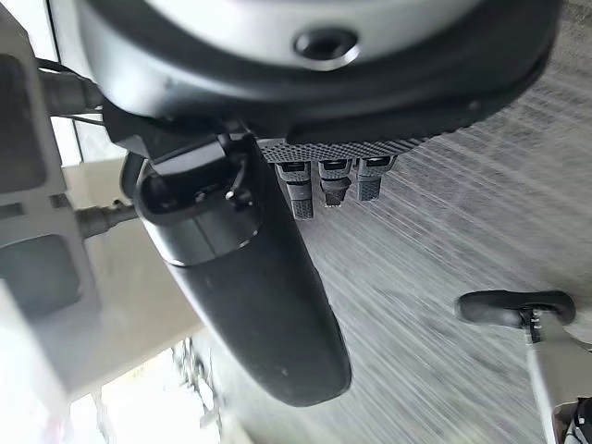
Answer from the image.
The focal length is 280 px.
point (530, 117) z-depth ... 49.4 centimeters
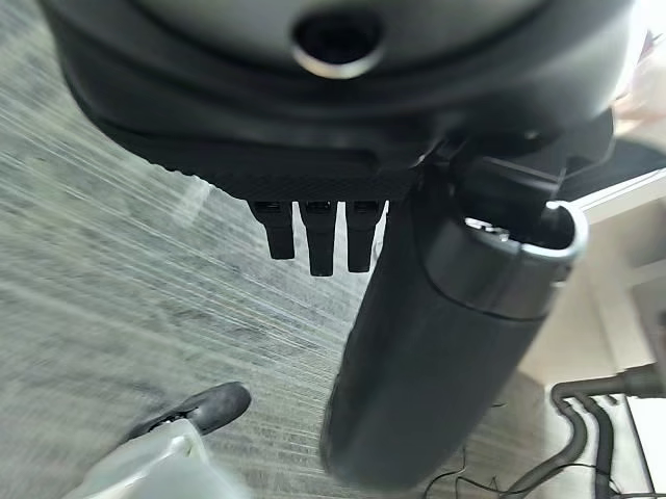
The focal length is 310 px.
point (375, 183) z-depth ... 7.9 centimeters
